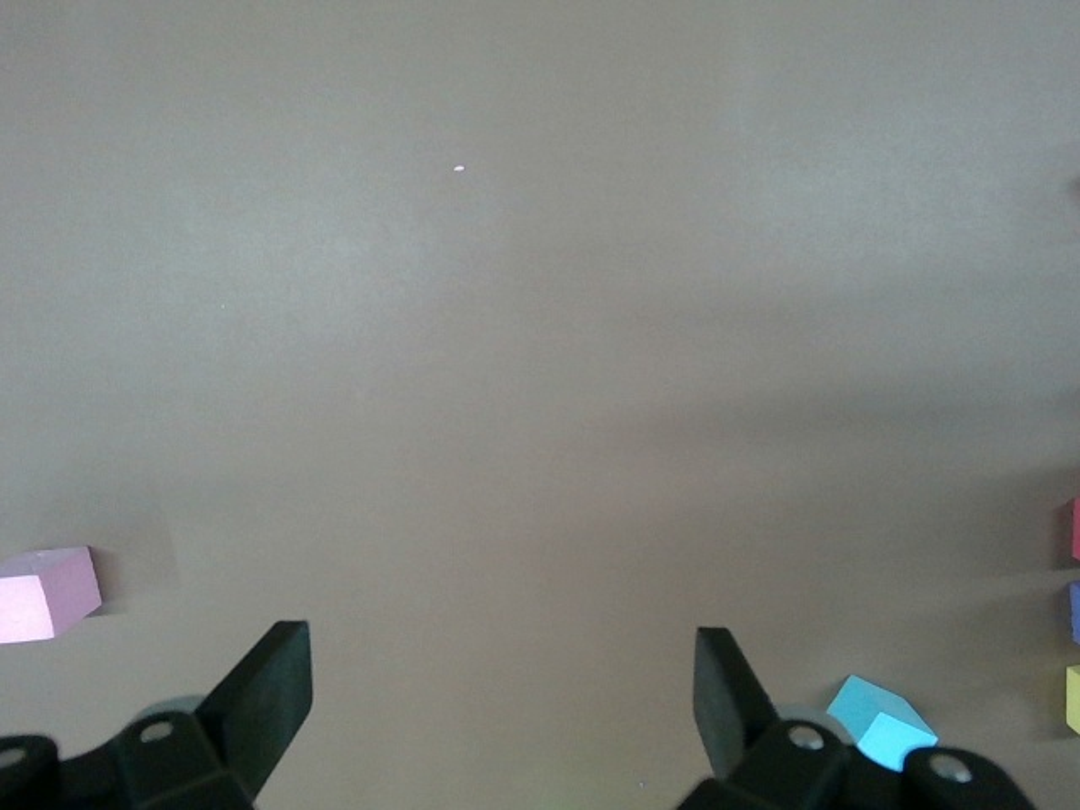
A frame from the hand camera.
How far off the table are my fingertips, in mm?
420
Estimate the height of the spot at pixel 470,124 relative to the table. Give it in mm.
0
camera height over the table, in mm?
569
